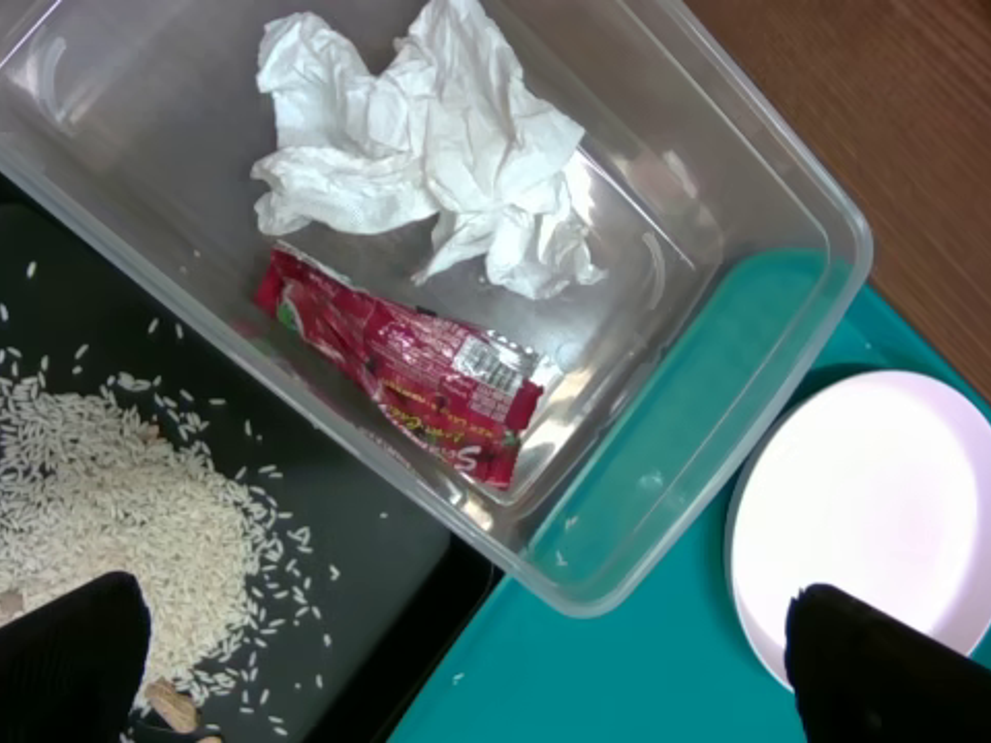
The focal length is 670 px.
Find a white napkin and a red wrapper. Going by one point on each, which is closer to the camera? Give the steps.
White napkin: pixel (424, 141), depth ≈ 26.1 cm
Red wrapper: pixel (442, 378), depth ≈ 30.5 cm
Compare the depths: 26.1 < 30.5
Closer: white napkin
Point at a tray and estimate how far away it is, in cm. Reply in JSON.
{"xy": [663, 680], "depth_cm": 35.8}
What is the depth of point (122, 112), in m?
0.280
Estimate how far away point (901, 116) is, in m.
0.377
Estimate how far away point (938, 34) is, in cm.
37.8
